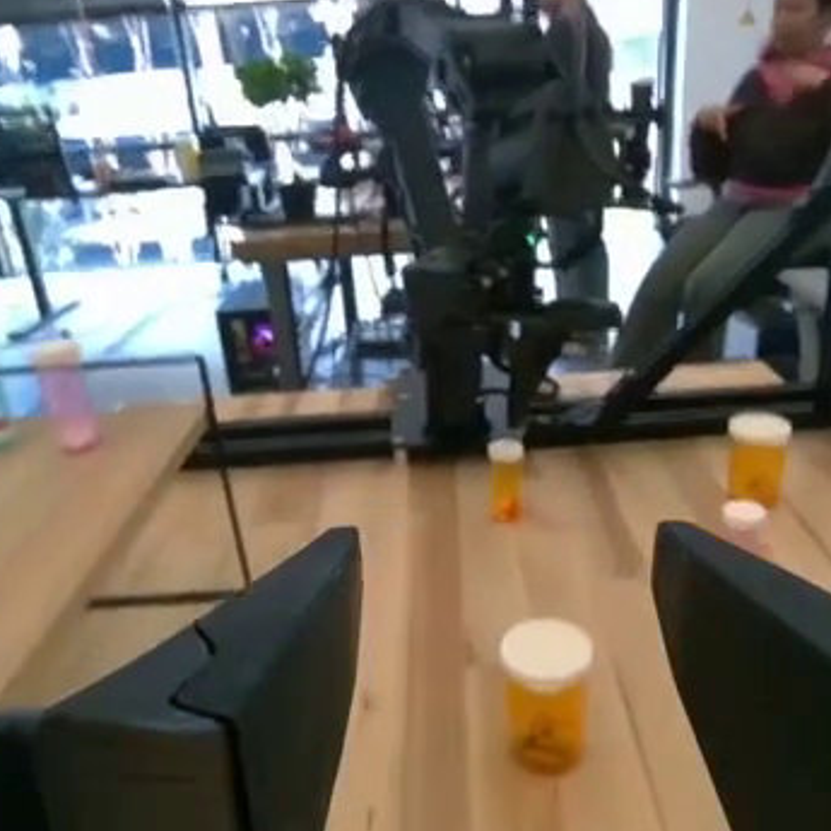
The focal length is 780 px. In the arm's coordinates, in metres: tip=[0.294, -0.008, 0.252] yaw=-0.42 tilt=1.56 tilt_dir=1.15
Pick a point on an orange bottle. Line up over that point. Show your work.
Orange bottle: at (545, 692)
Going straight down, the gripper lands: below the image
Error right in the image ≈ 0.030 m
Error up in the image ≈ 0.212 m
Image right, in the arm's axes = (cos(yaw), sin(yaw)) = (cos(-0.42), sin(-0.42)) = (0.913, -0.408)
Image up, in the arm's axes = (-sin(yaw), cos(yaw)) = (0.408, 0.913)
Move = error right × image right + error up × image up = 0.030 × (0.913, -0.408) + 0.212 × (0.408, 0.913) = (0.114, 0.181) m
Goal = tip + move = (0.294, -0.008) + (0.114, 0.181) = (0.408, 0.173) m
Distance to move = √(0.114² + 0.181²) = 0.214 m
Lined up already (within 0.02 m)? 0.214 ≥ 0.02, so no
